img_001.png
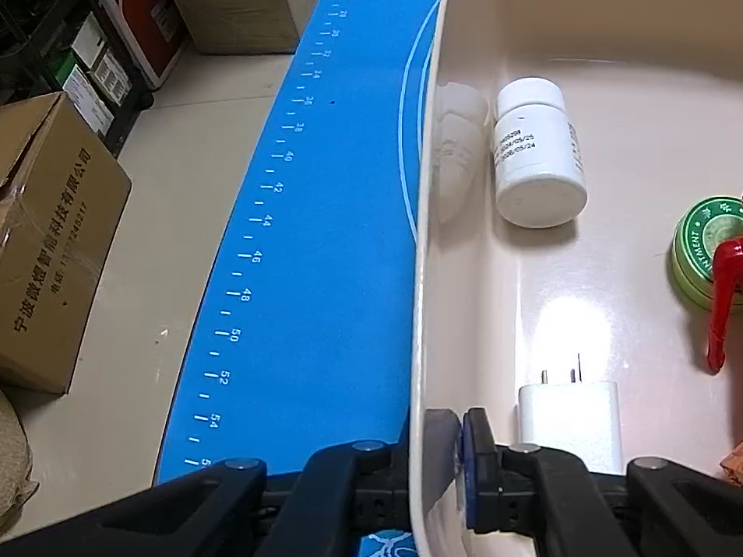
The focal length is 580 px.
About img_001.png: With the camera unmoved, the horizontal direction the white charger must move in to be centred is left.
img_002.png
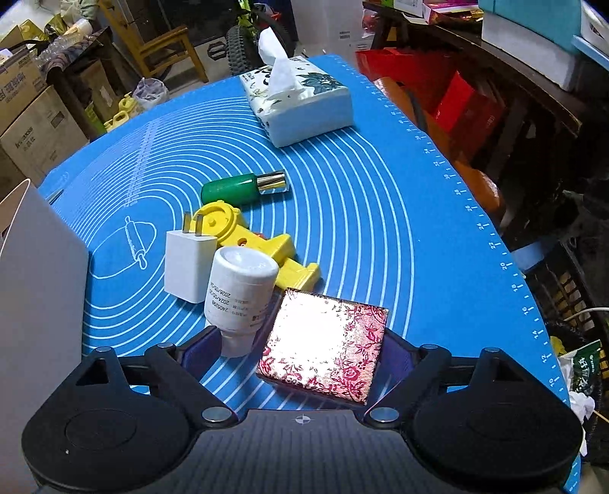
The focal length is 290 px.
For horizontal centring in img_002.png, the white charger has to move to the right.
